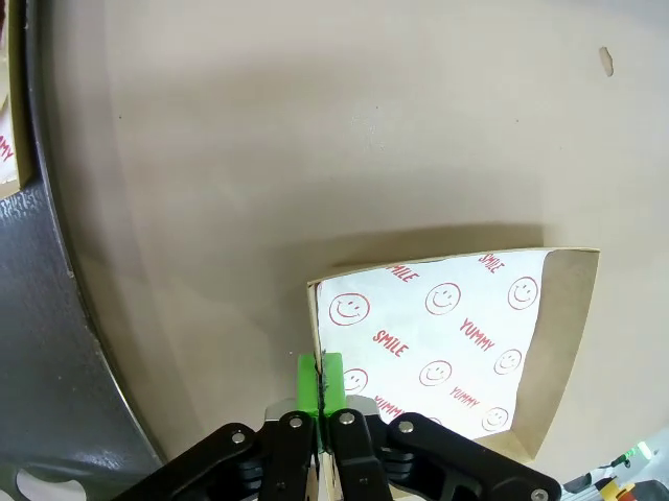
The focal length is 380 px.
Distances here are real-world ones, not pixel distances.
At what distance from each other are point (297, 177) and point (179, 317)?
83 mm

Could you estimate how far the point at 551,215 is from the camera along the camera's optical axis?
166 millimetres

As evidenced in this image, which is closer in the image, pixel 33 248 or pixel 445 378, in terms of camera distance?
pixel 33 248

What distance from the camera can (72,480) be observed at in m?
0.202

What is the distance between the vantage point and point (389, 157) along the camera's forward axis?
14.8 cm

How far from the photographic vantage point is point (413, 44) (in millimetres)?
133

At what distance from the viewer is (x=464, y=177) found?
155mm

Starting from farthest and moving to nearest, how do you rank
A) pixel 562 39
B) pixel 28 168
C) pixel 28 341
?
1. pixel 28 341
2. pixel 562 39
3. pixel 28 168

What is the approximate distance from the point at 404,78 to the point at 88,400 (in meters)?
0.226

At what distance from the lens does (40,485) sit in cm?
20.2

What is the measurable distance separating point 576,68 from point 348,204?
13.3 centimetres

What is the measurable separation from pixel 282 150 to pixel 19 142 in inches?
4.07

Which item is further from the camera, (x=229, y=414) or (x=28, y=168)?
(x=229, y=414)

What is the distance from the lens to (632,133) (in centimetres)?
15.4

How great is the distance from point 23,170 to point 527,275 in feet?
0.730

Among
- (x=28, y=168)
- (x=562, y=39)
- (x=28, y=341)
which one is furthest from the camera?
(x=28, y=341)

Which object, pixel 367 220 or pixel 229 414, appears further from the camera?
pixel 229 414

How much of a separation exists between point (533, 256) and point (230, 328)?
0.484 feet

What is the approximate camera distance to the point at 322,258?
0.161 meters

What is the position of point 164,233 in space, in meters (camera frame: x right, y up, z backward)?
(-0.069, 0.011, -0.150)

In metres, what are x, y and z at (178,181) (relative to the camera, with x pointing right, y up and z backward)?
(-0.060, 0.031, -0.143)

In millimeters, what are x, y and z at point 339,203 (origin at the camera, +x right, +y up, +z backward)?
(5, 22, -153)

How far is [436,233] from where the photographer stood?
0.162 metres
